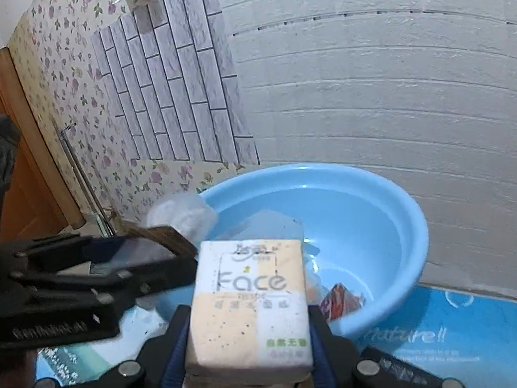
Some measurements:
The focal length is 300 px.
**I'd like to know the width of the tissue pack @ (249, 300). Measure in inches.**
Around 1.8 inches

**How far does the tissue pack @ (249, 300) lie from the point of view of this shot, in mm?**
Around 113 millimeters

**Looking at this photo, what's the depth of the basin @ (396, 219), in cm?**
Around 25.6 centimeters

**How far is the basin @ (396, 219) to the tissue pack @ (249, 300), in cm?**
Around 20.5 centimeters

